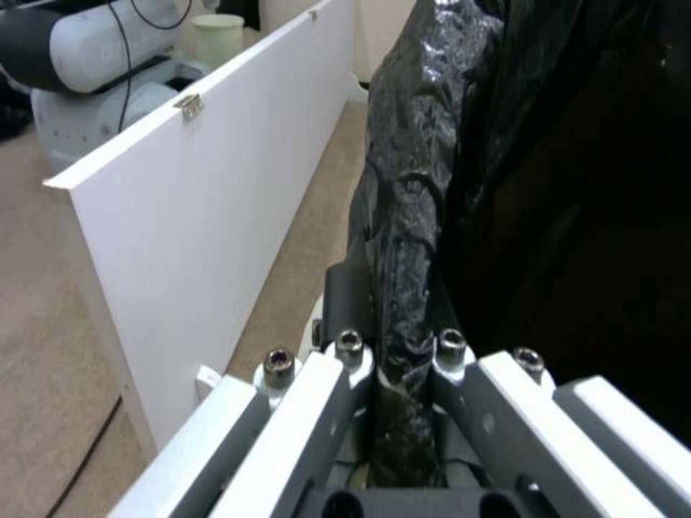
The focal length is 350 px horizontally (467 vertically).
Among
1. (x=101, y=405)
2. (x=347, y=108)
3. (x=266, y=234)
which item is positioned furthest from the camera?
(x=347, y=108)

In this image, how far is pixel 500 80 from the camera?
0.131 metres

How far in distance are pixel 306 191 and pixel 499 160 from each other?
3.602ft

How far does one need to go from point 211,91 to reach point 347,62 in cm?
130.8

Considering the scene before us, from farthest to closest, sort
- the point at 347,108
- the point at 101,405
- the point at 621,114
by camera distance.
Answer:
the point at 347,108, the point at 101,405, the point at 621,114

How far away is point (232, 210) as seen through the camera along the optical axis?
66.2cm

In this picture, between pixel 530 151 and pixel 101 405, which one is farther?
pixel 101 405

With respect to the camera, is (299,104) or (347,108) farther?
(347,108)

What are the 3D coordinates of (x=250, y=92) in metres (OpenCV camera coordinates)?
(-0.185, -0.242, 0.682)

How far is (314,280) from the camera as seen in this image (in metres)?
0.922

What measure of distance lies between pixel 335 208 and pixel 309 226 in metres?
0.119

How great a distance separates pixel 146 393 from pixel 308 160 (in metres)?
0.828

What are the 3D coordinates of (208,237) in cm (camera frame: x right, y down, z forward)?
(-22.7, -2.6, 58.1)

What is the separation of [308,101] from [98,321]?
2.791 ft

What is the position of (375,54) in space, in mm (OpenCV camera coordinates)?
(158, -813, 1869)

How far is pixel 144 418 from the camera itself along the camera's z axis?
0.466 meters

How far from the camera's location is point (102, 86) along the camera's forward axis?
103.7cm

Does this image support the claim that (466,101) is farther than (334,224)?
No

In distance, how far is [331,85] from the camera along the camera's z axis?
1.410 metres

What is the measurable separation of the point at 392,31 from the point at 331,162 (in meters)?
0.795

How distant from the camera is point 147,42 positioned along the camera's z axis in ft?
3.642

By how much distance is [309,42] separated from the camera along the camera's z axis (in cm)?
103.9

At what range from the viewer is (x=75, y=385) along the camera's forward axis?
68.4cm
